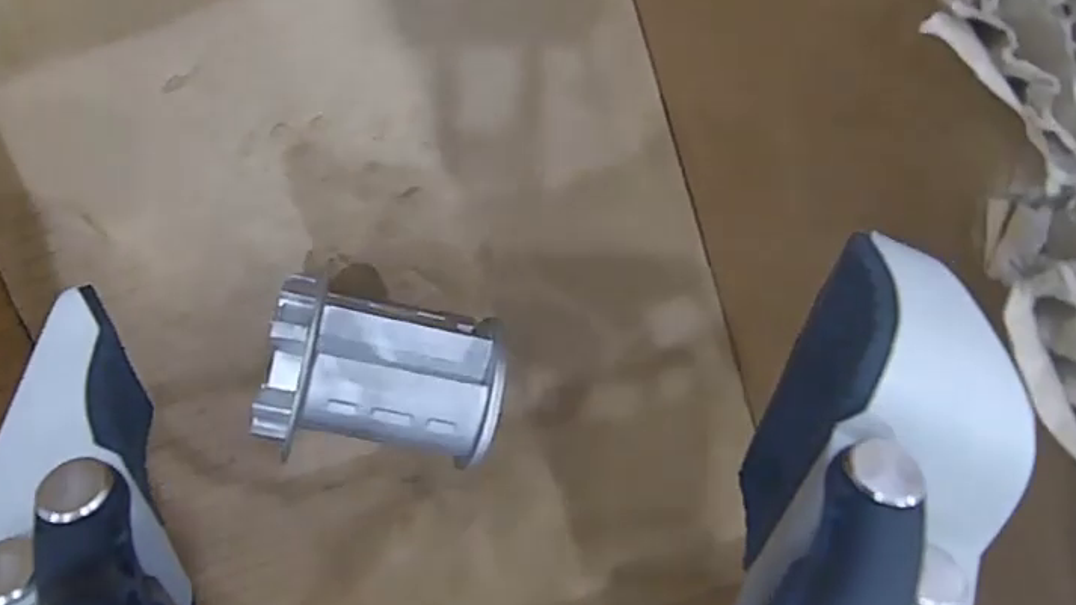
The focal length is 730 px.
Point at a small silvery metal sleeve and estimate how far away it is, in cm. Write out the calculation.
Pixel: (378, 385)
Edges: (271, 355), (501, 407)
Size in pixels = sqrt((501 - 271)^2 + (407 - 355)^2) = 236 px
True size ≈ 6.2 cm
Depth = focal length * true size / size in pixels = 730 * 6.2 / 236 = 19.2 cm
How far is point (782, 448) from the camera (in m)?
0.090
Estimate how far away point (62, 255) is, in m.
0.227
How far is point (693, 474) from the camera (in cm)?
24.6
